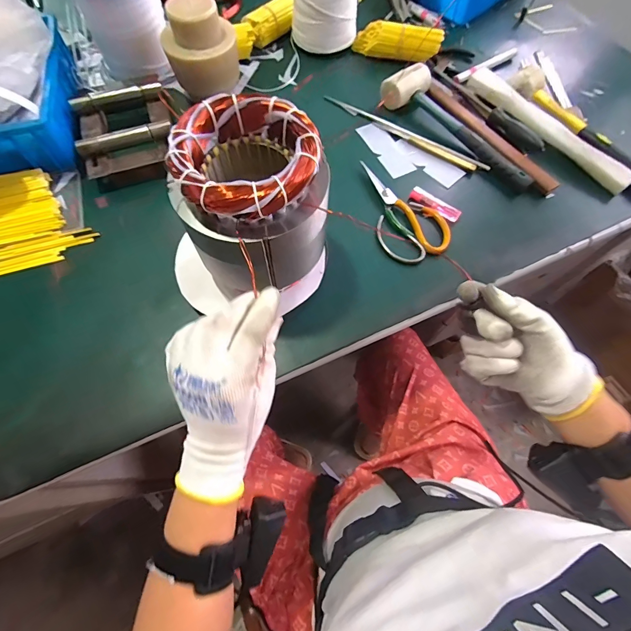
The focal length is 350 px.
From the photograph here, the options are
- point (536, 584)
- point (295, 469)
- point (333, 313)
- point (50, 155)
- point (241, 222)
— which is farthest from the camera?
point (295, 469)

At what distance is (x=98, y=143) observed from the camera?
1.623ft

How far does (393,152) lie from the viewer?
1.858ft

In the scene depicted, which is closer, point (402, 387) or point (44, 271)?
point (44, 271)

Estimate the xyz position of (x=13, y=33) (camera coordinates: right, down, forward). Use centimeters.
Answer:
(-38.9, -36.3, 44.9)

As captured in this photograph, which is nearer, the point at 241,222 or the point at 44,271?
the point at 241,222

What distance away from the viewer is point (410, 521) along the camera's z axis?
373 millimetres

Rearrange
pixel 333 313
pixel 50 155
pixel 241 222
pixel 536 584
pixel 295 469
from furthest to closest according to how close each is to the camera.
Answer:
pixel 295 469, pixel 50 155, pixel 333 313, pixel 241 222, pixel 536 584

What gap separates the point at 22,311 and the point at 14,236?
4.80 inches

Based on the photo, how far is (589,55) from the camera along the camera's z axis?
2.317 feet

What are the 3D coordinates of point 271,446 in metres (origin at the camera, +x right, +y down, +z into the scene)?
(-0.100, 0.298, 0.791)

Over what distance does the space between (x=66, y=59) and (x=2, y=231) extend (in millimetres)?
336

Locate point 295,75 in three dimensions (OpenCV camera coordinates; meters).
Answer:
(-0.036, -0.438, 0.637)

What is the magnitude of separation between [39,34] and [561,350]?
0.746 m

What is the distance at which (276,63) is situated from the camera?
650mm

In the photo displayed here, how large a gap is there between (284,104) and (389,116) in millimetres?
335

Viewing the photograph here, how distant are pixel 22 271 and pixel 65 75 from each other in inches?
14.06

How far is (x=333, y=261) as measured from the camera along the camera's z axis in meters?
0.470

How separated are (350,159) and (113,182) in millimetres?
362

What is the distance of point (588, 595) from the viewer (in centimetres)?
19.5

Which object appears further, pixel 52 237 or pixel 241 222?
pixel 52 237

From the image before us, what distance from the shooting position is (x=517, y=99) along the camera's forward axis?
563mm

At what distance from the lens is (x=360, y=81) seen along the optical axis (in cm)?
63.7
